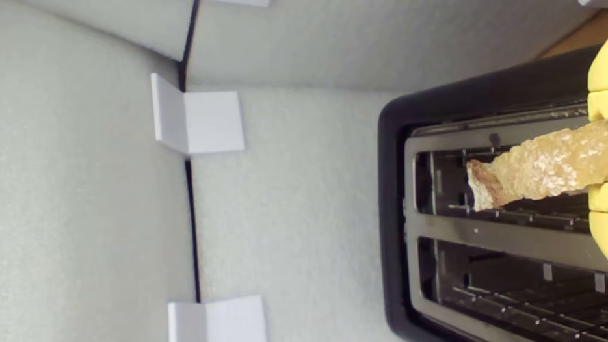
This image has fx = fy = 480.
- What's the range from the camera to the point at <299, 331>? Reply in plain English.
- The z-distance from the camera to the point at <299, 331> is 498 mm.
- In this image, is the point at <33, 13> over 600 mm away from the camera? Write 1 for yes and 0 for no.
- 0
- Give me the depth of the point at <522, 99>. Reply in plain English.
- The z-distance from the camera to the point at <522, 99> is 319 mm.
- What's the distance to the point at <248, 207> from the camera position? Reply in plain English.
- Relative to the camera, the point at <248, 207> sits at a depth of 540 mm.
- I need the actual distance from the point at <33, 13> to the point at <357, 41>, not the on-screen one. Reply in plain English.
- The direct distance between the point at <33, 13> and the point at <357, 41> works out to 320 mm.
- The point at <357, 41> or the point at <58, 337>, which one's closer? Reply in plain English.
- Between the point at <58, 337> and the point at <357, 41>, the one that comes first in depth is the point at <58, 337>.
- How far is the point at <248, 207> from the point at <25, 157>? Reply in plain English.
- The actual distance between the point at <248, 207> and the point at <25, 157> is close to 233 mm.
- Tell me the distance between the camera and the point at <25, 157>. Reply in plain English.
- The point at <25, 157> has a depth from the camera of 361 mm.
